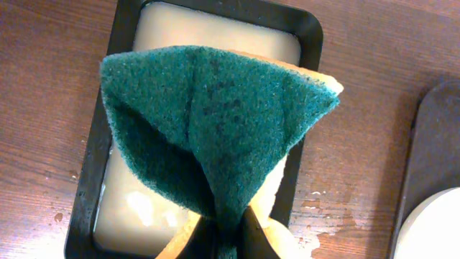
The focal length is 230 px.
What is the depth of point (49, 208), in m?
0.233
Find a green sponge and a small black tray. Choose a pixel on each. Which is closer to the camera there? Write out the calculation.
Green sponge: pixel (213, 111), depth ≈ 7.6 cm
Small black tray: pixel (283, 18), depth ≈ 23.1 cm
Compare the depths: 7.6 < 23.1
Answer: green sponge
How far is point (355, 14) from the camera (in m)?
0.270
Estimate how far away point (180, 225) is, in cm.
24.0
